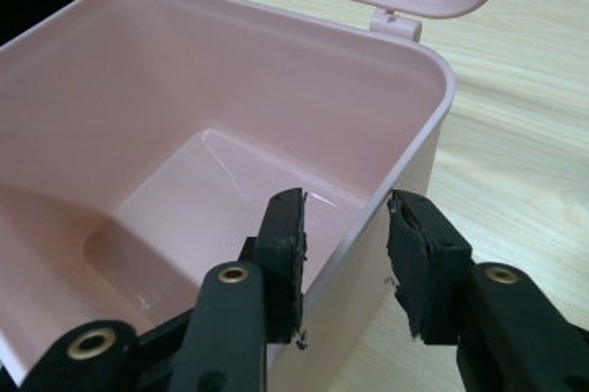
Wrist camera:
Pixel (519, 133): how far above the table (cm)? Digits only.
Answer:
0.0
